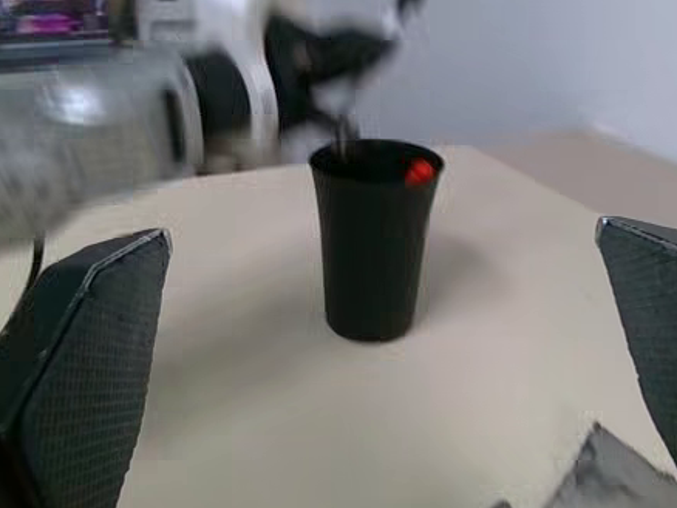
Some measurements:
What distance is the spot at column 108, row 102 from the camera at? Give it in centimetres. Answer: Depth: 23.6 cm.
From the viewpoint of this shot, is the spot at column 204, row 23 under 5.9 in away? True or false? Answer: false
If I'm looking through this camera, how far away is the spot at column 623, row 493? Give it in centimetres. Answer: I'd say 29.0 cm.
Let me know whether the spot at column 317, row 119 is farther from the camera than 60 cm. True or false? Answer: false
